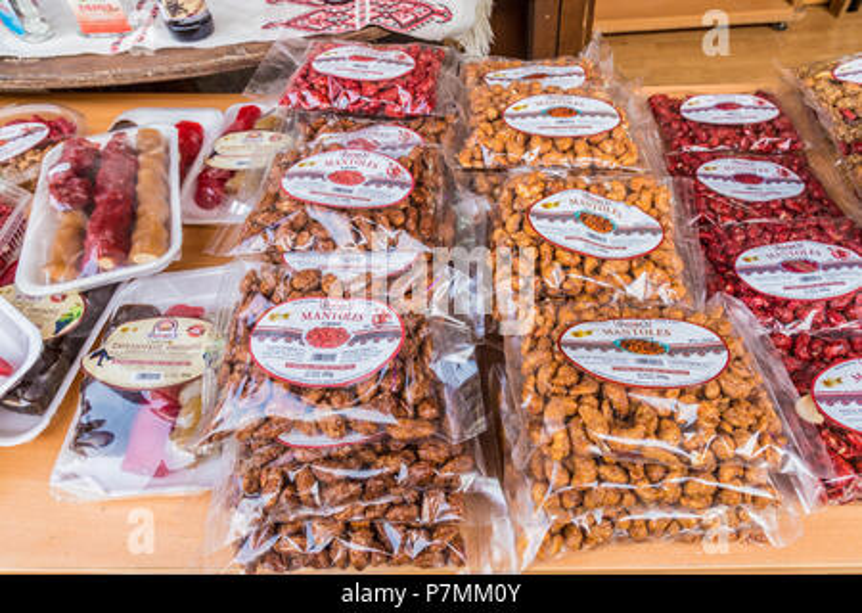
- check: width of the white plastic container located at [50, 223] < 9 centimeters? Answer yes or no.
- No.
- Depth estimate for the circular product label located at [646, 351], please. Answer in cm.
- ~45.9 centimeters.
- Find the distance between the plastic bag of nuts located at [347, 202] and the circular product label located at [646, 351]. Answer in cm.
- ~22.4 centimeters.
- How far away from the viewer does the clear plastic packaging located at [146, 391] sit? Answer in cm.
- ~48.8 centimeters.
- how long is the circular product label located at [646, 351]
Answer in cm.
- ~10.5 centimeters.
